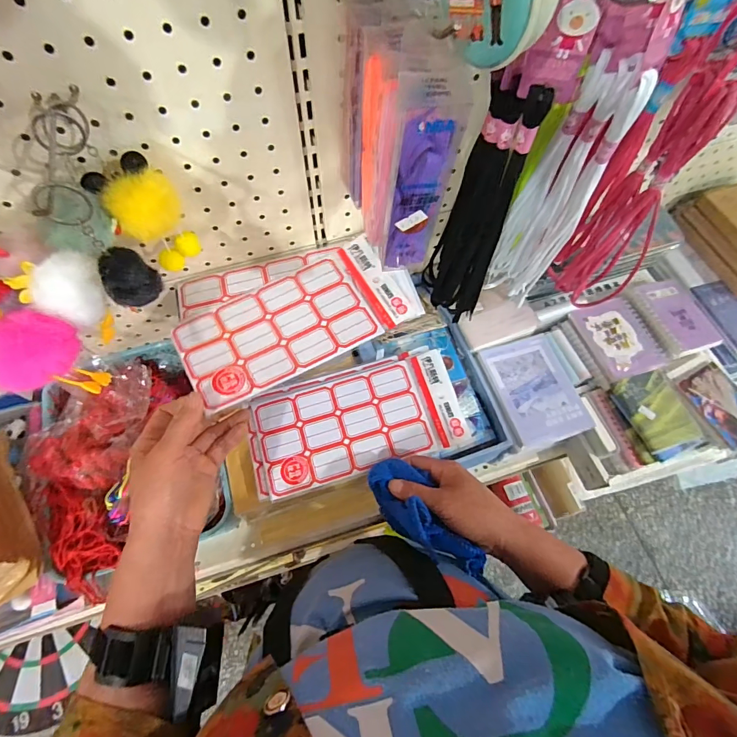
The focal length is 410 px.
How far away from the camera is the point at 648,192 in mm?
390

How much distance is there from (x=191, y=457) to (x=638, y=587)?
41.4 centimetres

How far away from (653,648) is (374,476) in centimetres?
25.4

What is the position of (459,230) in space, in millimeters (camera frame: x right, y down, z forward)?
(96, -145, 436)

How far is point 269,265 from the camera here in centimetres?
47.3

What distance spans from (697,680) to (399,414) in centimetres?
32.8

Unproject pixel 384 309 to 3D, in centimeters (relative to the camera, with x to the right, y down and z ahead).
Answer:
(1.7, -6.4, 44.9)

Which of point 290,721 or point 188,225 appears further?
point 188,225

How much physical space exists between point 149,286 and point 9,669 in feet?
2.36

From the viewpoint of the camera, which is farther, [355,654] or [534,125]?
[534,125]

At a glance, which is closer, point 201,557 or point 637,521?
point 201,557

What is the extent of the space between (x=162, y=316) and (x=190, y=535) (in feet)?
0.96

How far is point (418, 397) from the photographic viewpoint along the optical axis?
504 millimetres

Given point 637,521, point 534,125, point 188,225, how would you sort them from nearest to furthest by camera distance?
point 534,125, point 188,225, point 637,521

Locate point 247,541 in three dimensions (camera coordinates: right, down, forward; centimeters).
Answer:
(-16.0, 22.8, 53.4)

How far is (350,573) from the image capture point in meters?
0.37

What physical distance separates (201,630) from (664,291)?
70.3 cm

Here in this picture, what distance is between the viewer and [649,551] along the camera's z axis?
125.1 centimetres

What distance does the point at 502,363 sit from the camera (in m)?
0.56

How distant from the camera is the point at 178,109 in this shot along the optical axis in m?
0.31

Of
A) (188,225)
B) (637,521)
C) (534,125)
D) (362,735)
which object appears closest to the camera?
(362,735)

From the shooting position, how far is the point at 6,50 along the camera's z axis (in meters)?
0.25

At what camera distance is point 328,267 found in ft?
1.54
